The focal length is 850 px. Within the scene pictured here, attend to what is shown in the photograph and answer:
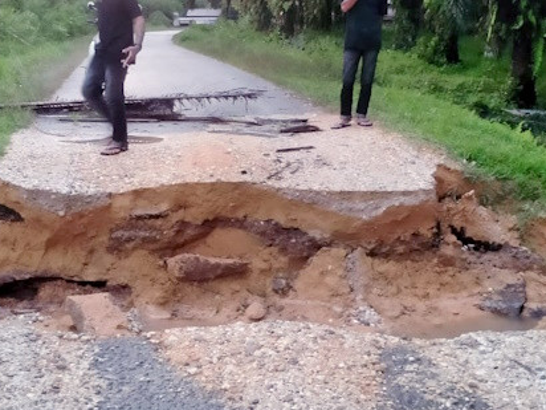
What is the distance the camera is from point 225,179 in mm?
6289

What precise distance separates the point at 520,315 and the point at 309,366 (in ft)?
8.00

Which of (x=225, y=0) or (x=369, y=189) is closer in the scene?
(x=369, y=189)

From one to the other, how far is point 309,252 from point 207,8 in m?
51.7

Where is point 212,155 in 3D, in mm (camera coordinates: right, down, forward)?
(-494, -401, 6932)

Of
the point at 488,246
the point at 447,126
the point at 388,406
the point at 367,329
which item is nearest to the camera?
the point at 388,406

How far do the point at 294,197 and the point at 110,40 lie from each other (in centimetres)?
195

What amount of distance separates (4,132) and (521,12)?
875 centimetres

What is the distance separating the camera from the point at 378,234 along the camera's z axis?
6.25m

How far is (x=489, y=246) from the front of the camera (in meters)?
6.54

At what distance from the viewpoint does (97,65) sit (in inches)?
276

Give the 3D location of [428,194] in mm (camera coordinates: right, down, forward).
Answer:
(1148, -80, 6405)

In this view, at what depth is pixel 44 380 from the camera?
141 inches

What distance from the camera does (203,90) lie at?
12.6m

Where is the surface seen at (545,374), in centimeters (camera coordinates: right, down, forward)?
(122, 76, 395)

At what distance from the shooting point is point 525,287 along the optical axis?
6.10 metres

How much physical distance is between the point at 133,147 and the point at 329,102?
3.84 metres

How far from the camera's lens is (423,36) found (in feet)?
65.6

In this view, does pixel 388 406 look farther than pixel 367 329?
No

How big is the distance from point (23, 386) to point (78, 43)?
23304 millimetres

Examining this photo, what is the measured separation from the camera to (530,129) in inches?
513

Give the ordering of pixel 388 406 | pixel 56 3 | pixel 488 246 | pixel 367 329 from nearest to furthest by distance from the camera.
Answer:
1. pixel 388 406
2. pixel 367 329
3. pixel 488 246
4. pixel 56 3

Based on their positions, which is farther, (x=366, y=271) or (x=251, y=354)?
(x=366, y=271)
